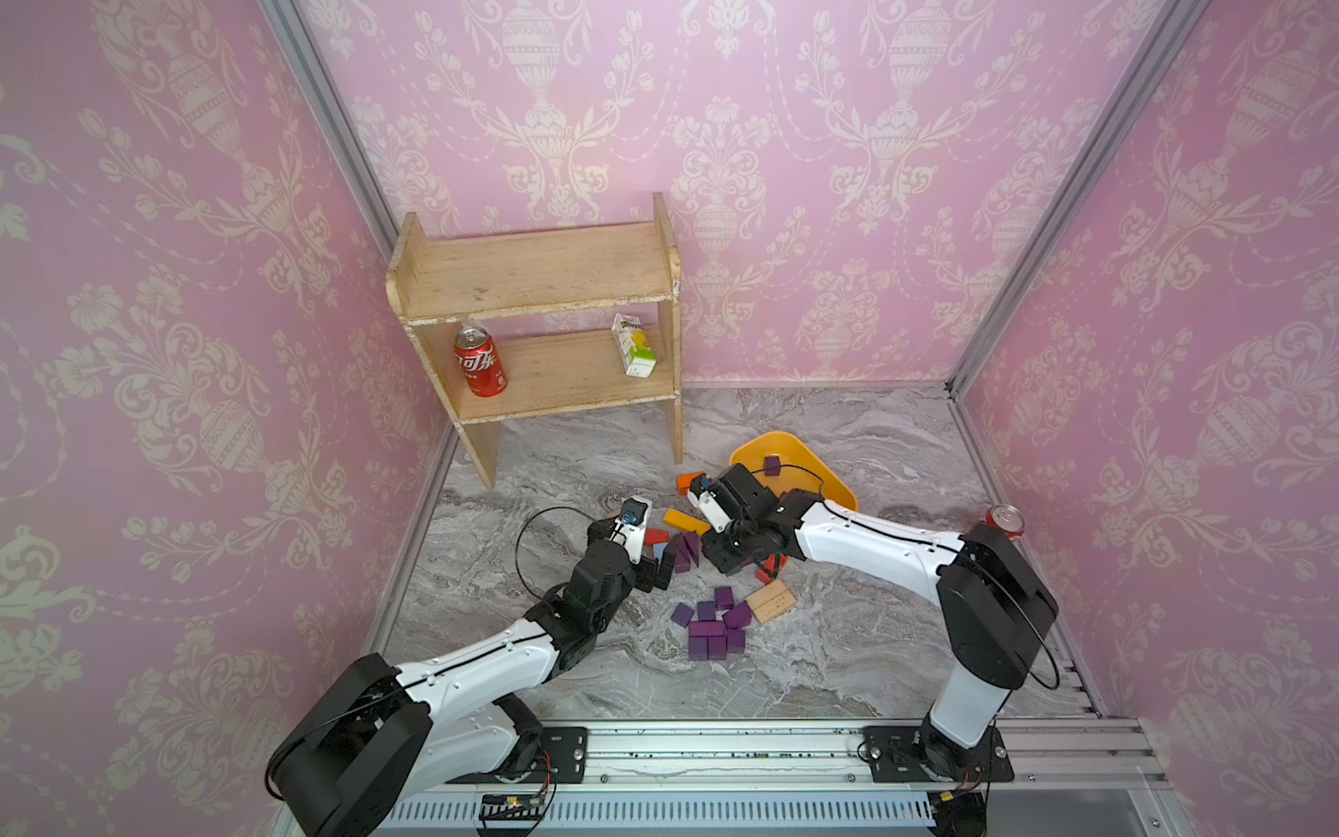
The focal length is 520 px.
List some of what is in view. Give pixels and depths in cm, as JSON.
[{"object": "green white juice carton", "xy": [633, 344], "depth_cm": 92.4}, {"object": "red cola can on shelf", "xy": [475, 354], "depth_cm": 84.0}, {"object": "wooden two-tier shelf", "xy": [548, 373], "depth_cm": 95.9}, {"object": "purple brick cluster bottom", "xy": [716, 632], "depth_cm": 85.6}, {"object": "natural wood plank brick", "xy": [768, 603], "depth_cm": 88.3}, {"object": "aluminium front rail frame", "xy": [643, 781], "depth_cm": 74.1}]
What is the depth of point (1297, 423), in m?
0.583
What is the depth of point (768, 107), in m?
0.803
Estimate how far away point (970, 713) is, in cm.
59.0
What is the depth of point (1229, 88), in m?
0.651
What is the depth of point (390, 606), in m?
0.950
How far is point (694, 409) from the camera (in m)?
1.192
